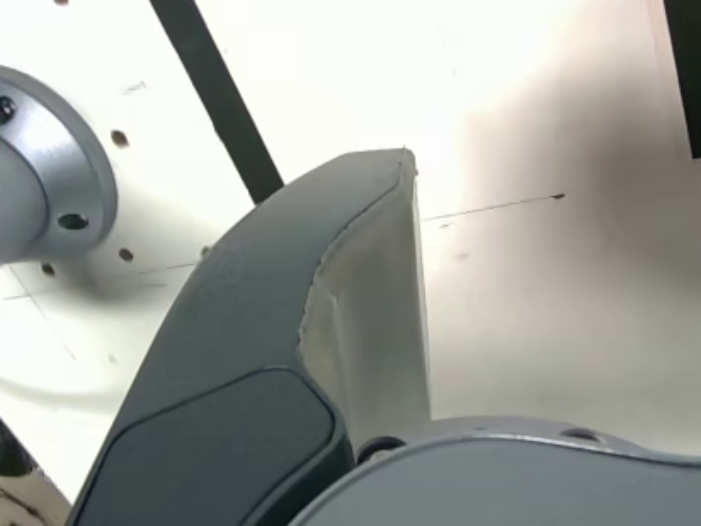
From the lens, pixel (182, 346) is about 82 mm away.
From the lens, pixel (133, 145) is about 319 mm away.
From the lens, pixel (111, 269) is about 372 mm away.
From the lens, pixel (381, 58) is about 256 mm away.
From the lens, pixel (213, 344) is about 81 mm away.
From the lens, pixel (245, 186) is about 312 mm away.
